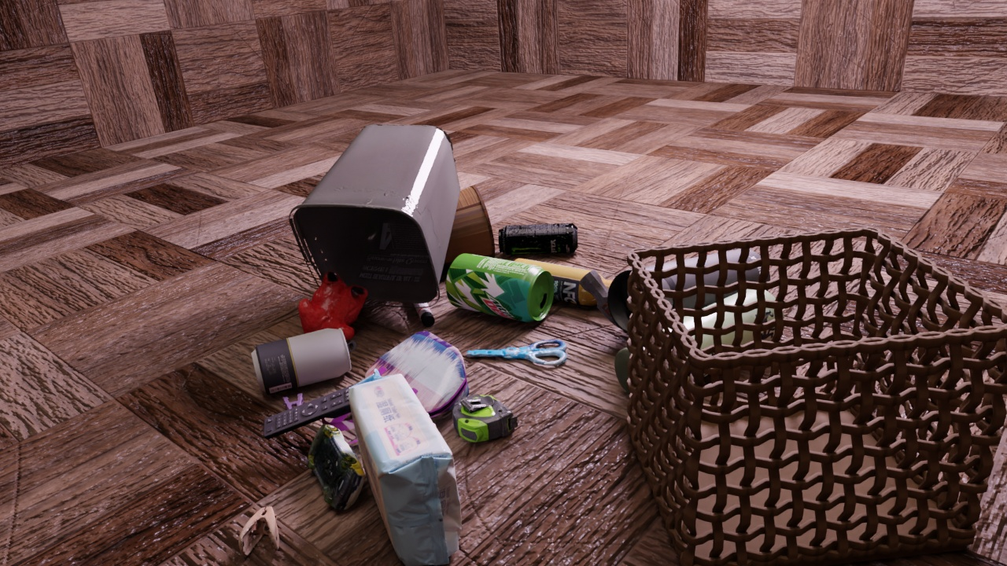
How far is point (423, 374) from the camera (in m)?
0.812
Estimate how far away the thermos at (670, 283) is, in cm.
96.0
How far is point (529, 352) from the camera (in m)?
0.948
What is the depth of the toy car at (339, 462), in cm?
73.9
